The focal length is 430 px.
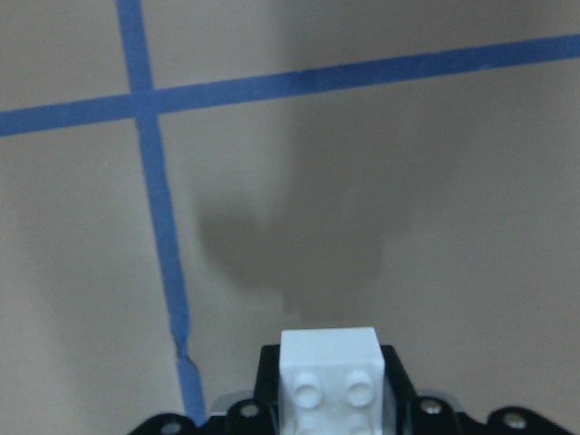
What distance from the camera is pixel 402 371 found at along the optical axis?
0.13 metres

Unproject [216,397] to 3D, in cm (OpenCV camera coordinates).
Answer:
(-3.6, 8.8, 21.0)

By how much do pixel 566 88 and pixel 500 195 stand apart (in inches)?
2.13

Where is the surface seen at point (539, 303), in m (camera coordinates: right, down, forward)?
(0.122, 0.042, 0.207)

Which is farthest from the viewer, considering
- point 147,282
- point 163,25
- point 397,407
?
point 147,282

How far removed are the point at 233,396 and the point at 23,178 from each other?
0.14 metres

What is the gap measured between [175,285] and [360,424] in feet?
0.34

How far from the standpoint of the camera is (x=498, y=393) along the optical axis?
215 millimetres

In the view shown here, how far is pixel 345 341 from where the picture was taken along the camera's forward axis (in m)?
0.14

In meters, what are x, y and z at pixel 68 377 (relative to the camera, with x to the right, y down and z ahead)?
(-0.106, 0.077, 0.206)

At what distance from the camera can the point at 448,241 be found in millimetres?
199

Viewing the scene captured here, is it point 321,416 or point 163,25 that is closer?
point 321,416

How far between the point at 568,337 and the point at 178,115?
0.706 feet

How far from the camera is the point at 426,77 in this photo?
184mm

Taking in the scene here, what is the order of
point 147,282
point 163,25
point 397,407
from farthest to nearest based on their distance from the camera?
point 147,282
point 163,25
point 397,407

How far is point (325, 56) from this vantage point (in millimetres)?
181

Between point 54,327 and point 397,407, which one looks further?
point 54,327

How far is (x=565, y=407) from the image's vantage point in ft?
0.72

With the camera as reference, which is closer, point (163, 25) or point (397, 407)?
point (397, 407)

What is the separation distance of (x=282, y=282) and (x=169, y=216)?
2.35 inches

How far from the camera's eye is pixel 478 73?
184 mm

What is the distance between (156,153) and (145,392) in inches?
4.56

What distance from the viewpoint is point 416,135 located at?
18.8 cm
